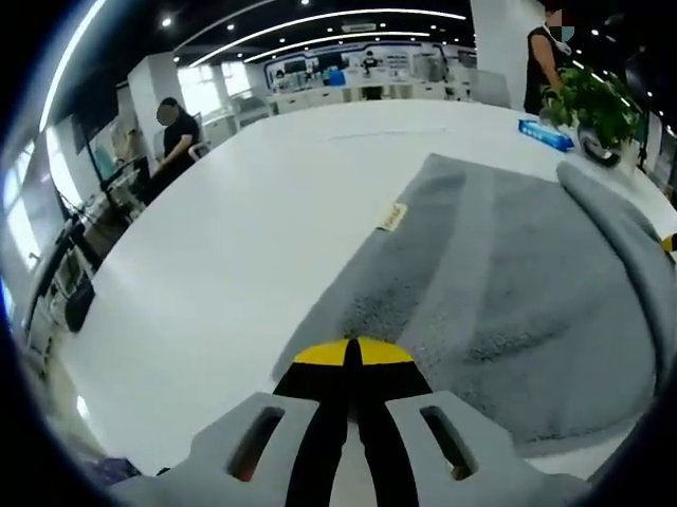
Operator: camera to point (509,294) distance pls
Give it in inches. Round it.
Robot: 5
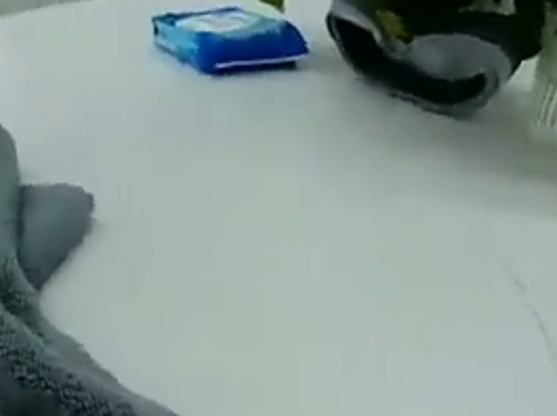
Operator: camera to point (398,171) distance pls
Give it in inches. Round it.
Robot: 11
